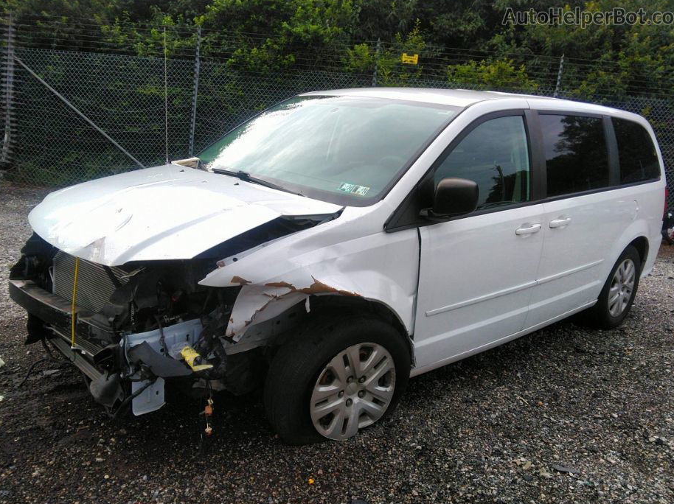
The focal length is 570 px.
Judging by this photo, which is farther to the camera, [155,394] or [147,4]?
[147,4]

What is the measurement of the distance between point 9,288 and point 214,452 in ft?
4.92

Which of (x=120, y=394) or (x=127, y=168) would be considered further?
(x=127, y=168)

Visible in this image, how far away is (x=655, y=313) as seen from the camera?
18.3ft

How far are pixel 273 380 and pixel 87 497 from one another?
3.09ft

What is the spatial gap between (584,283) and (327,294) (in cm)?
248

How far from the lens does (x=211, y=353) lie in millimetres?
2595

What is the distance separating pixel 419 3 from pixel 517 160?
10091 mm

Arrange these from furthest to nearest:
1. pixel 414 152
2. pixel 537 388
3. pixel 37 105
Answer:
pixel 37 105 → pixel 537 388 → pixel 414 152

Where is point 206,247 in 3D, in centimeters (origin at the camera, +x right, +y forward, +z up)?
(-56, 244, 2)

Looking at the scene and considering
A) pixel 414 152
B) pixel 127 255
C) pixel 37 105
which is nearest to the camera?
pixel 127 255

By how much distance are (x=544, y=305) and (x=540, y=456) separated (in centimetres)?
120

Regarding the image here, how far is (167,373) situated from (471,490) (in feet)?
5.00

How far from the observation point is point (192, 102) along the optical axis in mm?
8922

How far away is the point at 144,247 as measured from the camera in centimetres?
246

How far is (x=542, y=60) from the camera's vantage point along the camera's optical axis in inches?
415

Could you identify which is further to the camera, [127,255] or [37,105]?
[37,105]

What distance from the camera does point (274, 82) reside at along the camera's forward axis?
927 cm

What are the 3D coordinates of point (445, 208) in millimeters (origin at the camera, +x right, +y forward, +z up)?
(557, 2932, 221)

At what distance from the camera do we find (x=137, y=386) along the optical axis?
8.35 ft

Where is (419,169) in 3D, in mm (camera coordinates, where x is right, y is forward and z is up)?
(436, 3035, 435)

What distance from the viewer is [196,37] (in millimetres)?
8635

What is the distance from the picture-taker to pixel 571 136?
4052 millimetres
